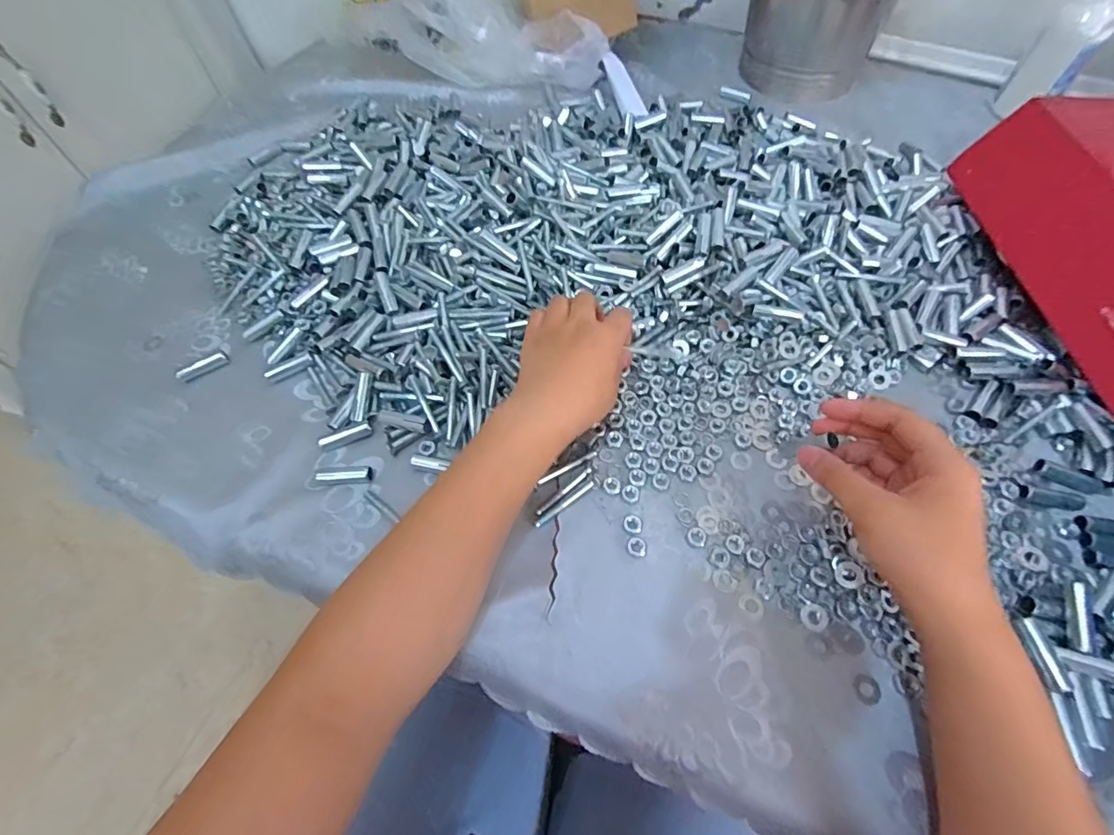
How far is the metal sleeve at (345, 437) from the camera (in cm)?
38.6
